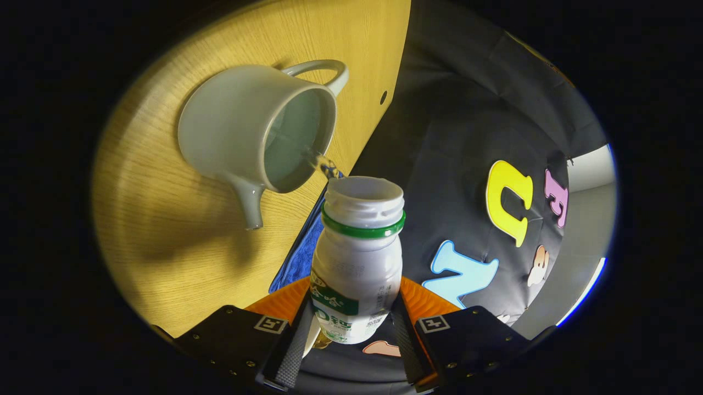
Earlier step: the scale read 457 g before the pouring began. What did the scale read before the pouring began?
457 g
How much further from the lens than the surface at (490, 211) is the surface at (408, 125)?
13.1 centimetres.
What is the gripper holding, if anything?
It is holding a white plastic bottle with a green ring around its neck.
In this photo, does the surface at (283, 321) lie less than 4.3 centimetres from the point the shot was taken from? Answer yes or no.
No.
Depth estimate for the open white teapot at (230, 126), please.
5.3 centimetres.
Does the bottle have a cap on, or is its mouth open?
Its mouth is open, with no cap on.
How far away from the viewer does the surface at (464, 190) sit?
51.2 centimetres.
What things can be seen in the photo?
A white bottle with a green ring, a pale spouted pot with a handle, colourful letter shapes, a wood-grain surface, a black surface, something blue and the gripper.
